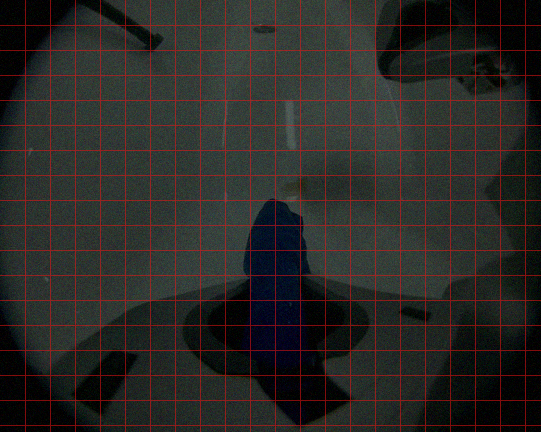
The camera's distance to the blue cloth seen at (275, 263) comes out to 9.3 centimeters.
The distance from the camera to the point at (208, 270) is 16.8 centimeters.
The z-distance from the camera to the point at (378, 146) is 21.4 centimeters.
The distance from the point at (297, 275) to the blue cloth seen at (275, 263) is 2.2 centimeters.
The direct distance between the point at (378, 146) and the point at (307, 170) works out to 18.6 centimeters.
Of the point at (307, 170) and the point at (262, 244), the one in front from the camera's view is the point at (262, 244).
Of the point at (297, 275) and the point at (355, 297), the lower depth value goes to the point at (355, 297).
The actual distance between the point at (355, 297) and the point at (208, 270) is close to 17.9 centimeters.
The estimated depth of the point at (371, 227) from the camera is 22.7 centimeters.
